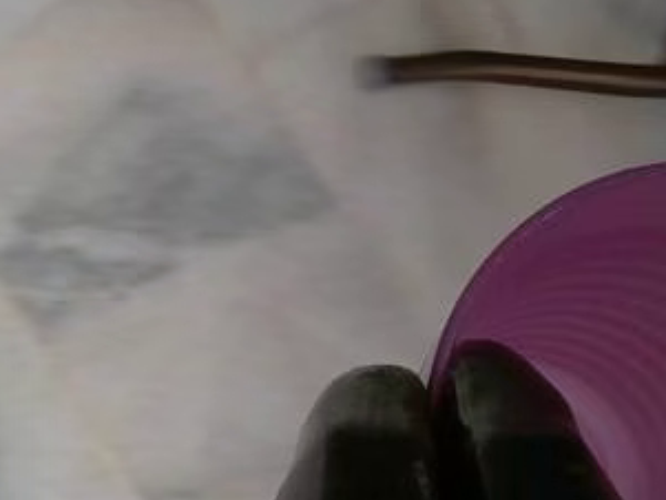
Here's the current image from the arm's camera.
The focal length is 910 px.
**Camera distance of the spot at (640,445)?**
~14.8 cm

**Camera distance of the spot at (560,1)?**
~81.0 cm

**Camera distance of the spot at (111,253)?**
~70.0 cm

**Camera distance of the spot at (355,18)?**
~79.9 cm

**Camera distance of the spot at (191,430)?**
~66.6 cm

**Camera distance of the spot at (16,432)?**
~66.5 cm

